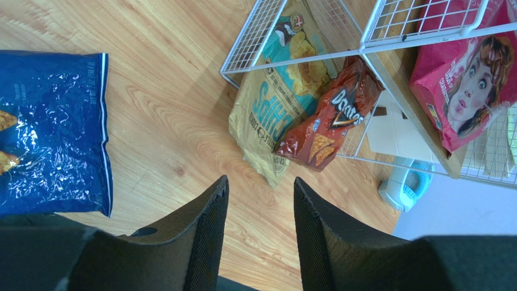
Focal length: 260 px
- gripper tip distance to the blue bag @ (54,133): 232 mm
